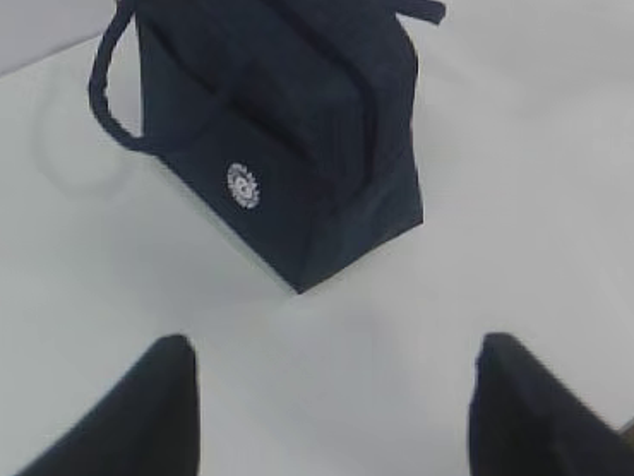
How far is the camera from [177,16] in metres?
0.545

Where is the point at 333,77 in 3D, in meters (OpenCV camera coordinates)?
(0.010, -0.094, 0.487)

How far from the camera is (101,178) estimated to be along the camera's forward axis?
0.678 meters

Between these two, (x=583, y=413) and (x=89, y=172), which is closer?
(x=583, y=413)

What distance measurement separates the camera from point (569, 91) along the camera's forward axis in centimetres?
71.4

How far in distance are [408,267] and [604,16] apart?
34.0 cm

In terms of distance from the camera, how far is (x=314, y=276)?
587 millimetres

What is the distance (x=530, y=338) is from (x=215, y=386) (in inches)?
8.42

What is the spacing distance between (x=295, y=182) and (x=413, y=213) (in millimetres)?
123

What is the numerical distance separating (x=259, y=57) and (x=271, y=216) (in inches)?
4.73

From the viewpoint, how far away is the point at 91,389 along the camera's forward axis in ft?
1.869

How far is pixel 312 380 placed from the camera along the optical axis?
567mm

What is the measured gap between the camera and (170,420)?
0.102 m

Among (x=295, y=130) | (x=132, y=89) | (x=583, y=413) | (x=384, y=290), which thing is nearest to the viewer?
(x=583, y=413)

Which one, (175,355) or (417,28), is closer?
(175,355)

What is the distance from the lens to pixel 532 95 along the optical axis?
28.15 inches

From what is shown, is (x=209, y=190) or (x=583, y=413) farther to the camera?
(x=209, y=190)

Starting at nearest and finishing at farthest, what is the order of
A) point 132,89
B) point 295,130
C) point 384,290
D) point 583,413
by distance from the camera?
point 583,413 → point 295,130 → point 384,290 → point 132,89

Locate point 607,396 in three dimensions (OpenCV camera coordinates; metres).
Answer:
(0.186, 0.101, 0.553)

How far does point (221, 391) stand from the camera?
1.855 feet

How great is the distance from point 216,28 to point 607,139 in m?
0.343

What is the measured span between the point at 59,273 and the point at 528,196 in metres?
0.358

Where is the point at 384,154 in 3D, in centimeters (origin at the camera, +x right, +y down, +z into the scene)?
(4.2, -5.2, 52.4)
